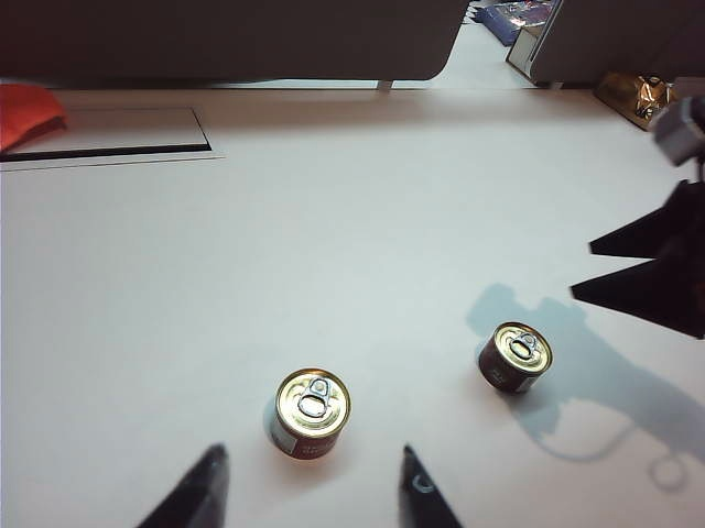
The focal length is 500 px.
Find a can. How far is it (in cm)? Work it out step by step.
Pixel: (312, 415)
Endpoints: (305, 459), (318, 369)
Span in pixels = √((318 − 305)² + (459 − 369)²) = 91 px
Physical span ≈ 6.4 cm
Depth = focal length × physical span / span in pixels = 500 × 6.4 / 91 = 35.2 cm
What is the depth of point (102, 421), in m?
0.35
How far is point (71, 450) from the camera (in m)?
0.33
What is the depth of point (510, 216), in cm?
65.3
